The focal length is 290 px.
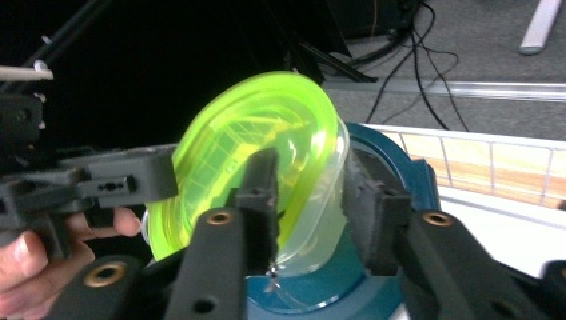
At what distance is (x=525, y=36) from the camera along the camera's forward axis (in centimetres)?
115.7

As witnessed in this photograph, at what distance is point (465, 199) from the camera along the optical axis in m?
0.376

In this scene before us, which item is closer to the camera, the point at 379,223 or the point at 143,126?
the point at 379,223

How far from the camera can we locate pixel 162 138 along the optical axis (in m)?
1.153

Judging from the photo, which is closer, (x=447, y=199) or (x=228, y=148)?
(x=228, y=148)

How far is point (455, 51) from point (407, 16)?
1.066 feet

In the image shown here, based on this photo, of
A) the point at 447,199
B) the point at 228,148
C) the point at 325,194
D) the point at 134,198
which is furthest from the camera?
the point at 447,199

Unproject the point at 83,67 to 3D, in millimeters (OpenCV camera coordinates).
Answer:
(-635, -300, 920)

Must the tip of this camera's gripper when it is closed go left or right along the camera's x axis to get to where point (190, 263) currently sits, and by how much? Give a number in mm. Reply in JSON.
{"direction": "left", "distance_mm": 28}

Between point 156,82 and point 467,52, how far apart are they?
1.341m

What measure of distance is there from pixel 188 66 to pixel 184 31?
0.133 metres

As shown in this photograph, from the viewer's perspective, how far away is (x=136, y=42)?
3.369ft

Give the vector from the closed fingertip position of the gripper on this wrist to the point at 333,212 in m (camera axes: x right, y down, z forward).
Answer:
(0.013, 0.014, 0.012)

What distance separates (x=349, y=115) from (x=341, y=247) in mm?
1402

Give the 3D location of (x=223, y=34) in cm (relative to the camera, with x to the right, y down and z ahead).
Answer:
(-25.9, -56.6, 128.7)

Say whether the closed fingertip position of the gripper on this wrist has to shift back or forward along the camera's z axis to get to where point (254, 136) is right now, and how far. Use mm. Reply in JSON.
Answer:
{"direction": "forward", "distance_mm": 50}

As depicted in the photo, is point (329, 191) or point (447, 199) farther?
point (447, 199)

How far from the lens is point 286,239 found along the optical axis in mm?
114

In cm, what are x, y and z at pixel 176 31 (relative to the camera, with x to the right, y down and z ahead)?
(-41.1, -50.8, 113.0)

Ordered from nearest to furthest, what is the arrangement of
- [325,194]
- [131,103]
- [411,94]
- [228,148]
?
[325,194] → [228,148] → [131,103] → [411,94]

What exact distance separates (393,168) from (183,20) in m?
1.216

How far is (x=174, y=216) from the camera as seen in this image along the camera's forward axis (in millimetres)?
174

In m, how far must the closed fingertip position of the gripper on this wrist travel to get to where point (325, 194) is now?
0.009

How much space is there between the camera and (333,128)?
0.110 meters

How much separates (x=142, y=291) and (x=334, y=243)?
0.331 ft

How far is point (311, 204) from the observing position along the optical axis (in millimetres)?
111

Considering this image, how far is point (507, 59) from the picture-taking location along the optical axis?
1.178m
